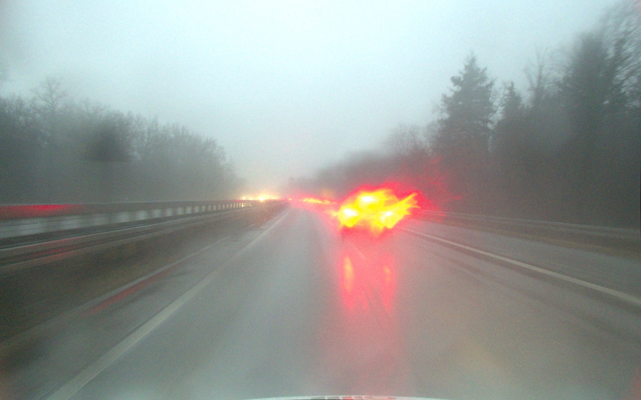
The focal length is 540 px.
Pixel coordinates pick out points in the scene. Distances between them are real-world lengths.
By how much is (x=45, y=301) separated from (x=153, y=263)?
4595mm

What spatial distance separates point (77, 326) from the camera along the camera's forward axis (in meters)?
6.34

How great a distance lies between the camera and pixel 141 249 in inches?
569

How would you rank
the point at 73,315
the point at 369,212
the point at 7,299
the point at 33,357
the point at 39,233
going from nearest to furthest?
the point at 33,357 < the point at 73,315 < the point at 7,299 < the point at 39,233 < the point at 369,212

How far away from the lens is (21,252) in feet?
22.3

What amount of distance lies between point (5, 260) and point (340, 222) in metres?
12.3

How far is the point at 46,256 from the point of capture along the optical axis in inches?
299

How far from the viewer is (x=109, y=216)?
1116 centimetres

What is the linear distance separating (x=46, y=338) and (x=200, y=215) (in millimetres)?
15297

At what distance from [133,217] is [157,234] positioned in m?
0.77

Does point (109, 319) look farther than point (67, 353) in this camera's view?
Yes

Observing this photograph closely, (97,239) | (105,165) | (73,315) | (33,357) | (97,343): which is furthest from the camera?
(105,165)

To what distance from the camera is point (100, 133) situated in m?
10.8

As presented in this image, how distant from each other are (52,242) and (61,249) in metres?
0.78

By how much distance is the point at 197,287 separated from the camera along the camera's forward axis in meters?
9.25

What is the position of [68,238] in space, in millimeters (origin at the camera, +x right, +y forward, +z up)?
(-4541, 9505, -700)

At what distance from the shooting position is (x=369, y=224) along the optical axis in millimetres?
18041

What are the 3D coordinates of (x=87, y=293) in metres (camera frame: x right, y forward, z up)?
(-3.18, 7.18, -1.23)

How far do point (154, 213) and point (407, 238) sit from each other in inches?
323

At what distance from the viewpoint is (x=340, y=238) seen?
58.8ft

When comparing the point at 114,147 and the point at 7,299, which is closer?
the point at 7,299

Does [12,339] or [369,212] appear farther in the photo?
[369,212]

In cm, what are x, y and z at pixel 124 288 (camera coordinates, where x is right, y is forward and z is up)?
(-323, 865, -140)
